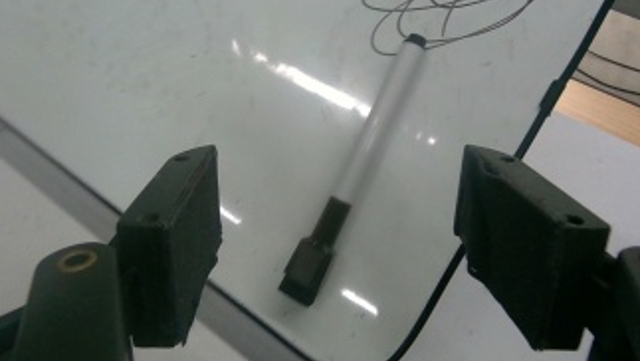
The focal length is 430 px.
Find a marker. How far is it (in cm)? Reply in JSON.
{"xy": [306, 270], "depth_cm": 17.3}
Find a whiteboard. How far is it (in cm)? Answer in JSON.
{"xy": [153, 36], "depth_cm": 22.5}
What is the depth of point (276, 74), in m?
0.201
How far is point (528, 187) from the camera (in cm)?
7.9
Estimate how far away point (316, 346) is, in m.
0.180
